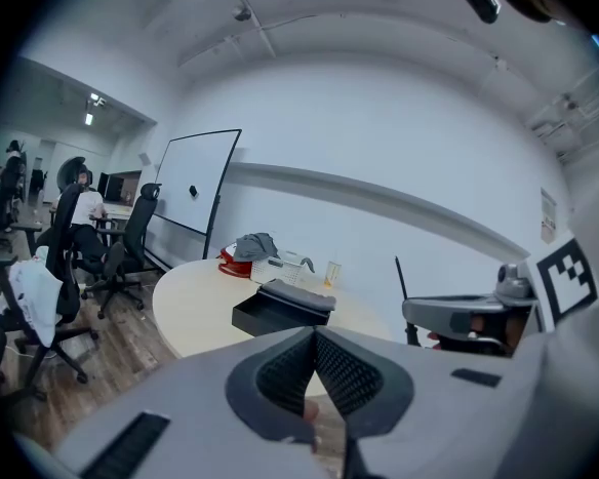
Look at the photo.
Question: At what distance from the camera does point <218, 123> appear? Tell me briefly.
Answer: The camera's distance to point <218, 123> comes out to 134.7 cm.

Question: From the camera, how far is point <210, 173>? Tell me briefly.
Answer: The distance between the lens and point <210, 173> is 112.6 cm.

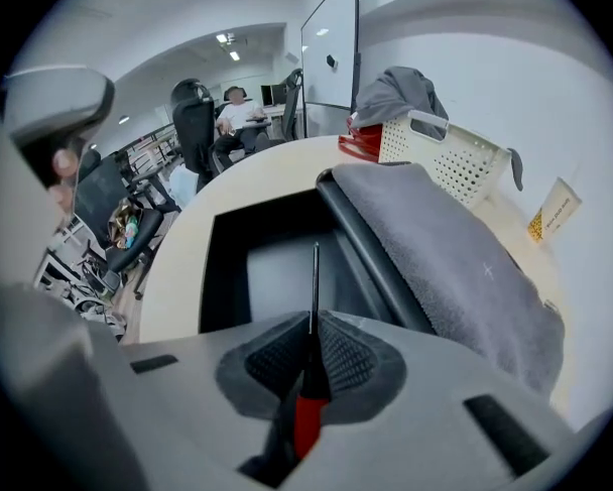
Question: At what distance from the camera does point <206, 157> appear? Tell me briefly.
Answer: The camera's distance to point <206, 157> comes out to 77.4 cm.

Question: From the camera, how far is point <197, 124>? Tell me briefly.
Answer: The distance between the lens and point <197, 124> is 63.4 cm.

